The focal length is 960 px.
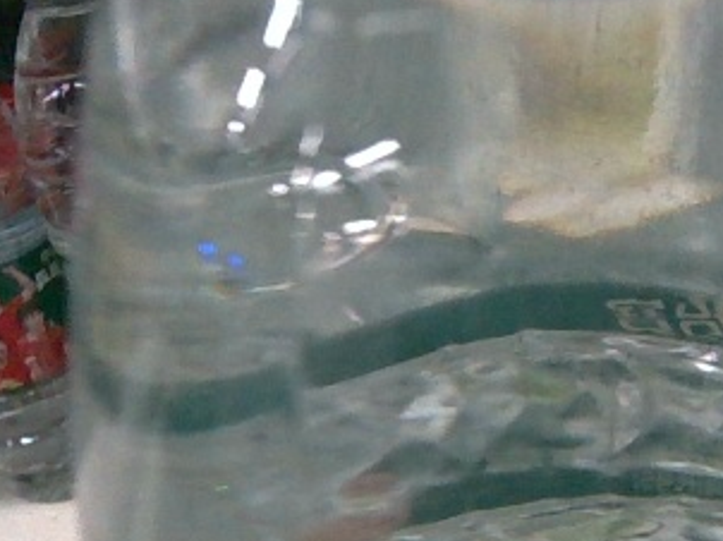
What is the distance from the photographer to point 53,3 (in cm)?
36.2

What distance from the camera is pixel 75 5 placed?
14.23 inches

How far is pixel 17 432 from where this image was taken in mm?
399

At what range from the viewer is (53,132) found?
363 millimetres
